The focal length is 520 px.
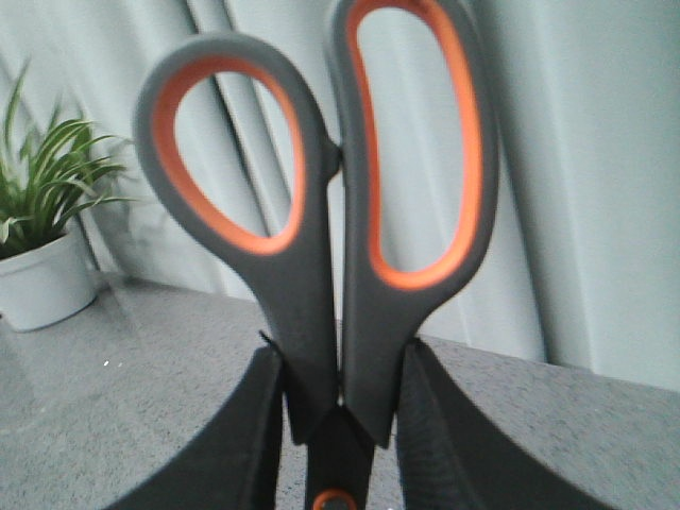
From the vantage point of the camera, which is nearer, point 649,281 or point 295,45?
point 649,281

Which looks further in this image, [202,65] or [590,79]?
[590,79]

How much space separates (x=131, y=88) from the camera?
705mm

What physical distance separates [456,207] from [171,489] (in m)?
0.425

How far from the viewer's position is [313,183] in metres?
0.121

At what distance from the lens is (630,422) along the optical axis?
0.392 metres

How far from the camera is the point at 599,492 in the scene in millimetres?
343

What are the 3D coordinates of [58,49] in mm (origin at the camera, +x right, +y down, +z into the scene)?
(-416, -284, 767)

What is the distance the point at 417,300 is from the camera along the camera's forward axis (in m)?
0.122

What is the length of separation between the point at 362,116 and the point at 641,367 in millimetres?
417

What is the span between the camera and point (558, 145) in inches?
15.43

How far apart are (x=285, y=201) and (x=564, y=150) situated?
1.084ft

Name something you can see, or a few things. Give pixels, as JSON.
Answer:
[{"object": "scissors", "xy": [328, 213]}]

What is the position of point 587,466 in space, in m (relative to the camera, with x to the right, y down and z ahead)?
(0.169, 0.155, 0.364)

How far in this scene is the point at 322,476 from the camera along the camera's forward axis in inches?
5.00

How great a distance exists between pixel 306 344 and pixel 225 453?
48 millimetres

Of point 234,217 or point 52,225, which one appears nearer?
point 234,217

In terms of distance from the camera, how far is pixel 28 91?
87.3 cm
